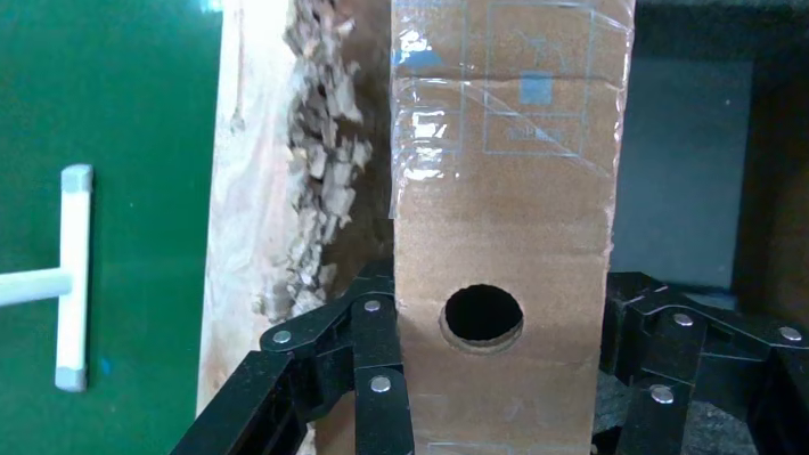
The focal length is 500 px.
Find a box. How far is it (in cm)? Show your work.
Position in the image: (513, 25)
Opposite edges: (393, 211), (613, 213)
Apparent size = sqrt((613 - 393)**2 + (213 - 211)**2) = 220 px
Physical size ~ 5.2 cm
Depth = focal length * physical size / apparent size = 500 * 5.2 / 220 = 11.8 cm
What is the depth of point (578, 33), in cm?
10.7
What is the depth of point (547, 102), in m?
0.111
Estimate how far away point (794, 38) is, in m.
0.317
